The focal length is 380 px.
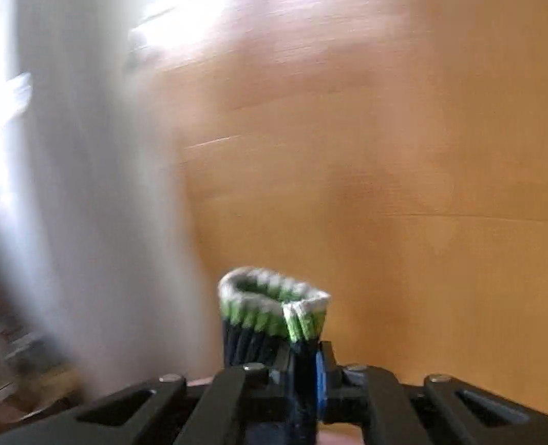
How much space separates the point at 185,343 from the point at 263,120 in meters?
0.363

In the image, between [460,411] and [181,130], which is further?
[181,130]

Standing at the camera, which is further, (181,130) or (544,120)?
(181,130)

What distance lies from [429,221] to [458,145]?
6.5cm

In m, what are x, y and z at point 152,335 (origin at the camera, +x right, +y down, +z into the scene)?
(-0.199, 0.176, 0.574)

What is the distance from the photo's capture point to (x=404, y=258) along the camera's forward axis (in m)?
0.300

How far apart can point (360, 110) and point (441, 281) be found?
0.501 feet

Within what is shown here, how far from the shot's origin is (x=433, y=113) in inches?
10.21

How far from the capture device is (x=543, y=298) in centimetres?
23.6

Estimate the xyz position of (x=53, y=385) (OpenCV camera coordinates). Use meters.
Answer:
(-0.389, 0.263, 0.536)

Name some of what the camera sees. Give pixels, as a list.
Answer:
- green-and-white ribbed cuff (272, 313)

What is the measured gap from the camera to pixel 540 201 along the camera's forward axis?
0.226 m

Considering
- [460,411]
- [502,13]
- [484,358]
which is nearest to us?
[460,411]

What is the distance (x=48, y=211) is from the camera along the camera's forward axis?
547mm

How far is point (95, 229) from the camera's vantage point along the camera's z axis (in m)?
0.557

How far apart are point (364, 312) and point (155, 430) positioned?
0.950 feet

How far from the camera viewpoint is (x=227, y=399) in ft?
0.251

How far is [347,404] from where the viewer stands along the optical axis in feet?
0.277
